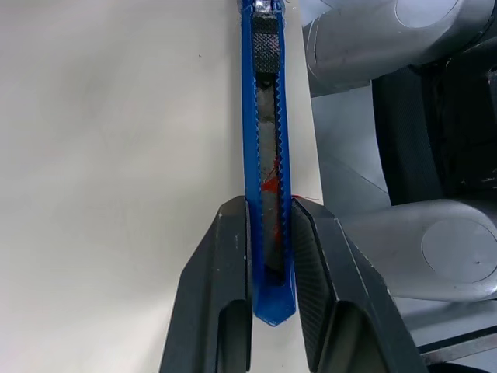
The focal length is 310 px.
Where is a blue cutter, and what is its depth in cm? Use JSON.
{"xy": [265, 155], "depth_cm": 9.8}
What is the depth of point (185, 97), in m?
0.113
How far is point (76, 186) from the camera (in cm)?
10.4
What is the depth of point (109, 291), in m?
0.101
